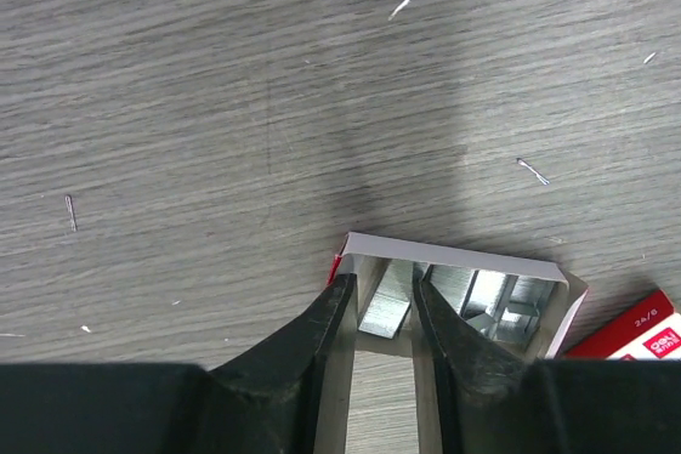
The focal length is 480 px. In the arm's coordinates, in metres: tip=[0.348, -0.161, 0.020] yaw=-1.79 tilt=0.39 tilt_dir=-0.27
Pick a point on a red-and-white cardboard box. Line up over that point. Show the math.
Red-and-white cardboard box: pixel (651, 332)
Spot straight below the gripper: (381, 277)
Offset right in the picture ≈ 0.086 m
Offset up in the picture ≈ -0.012 m
Picture right, in the arm's axes = (cos(yaw), sin(yaw)) = (cos(-1.79), sin(-1.79)) = (-0.217, -0.976)
Picture up, in the arm's axes = (-sin(yaw), cos(yaw)) = (0.976, -0.217)
Move = offset right × picture right + offset up × picture up = 0.086 × (-0.217, -0.976) + (-0.012) × (0.976, -0.217) = (-0.030, -0.081) m
Target = tip + move = (0.348, -0.161) + (-0.030, -0.081) = (0.318, -0.242) m
Distance to move = √((-0.030)² + (-0.081)²) = 0.086 m
Lined up already (within 0.02 m)? 0.086 ≥ 0.02, so no
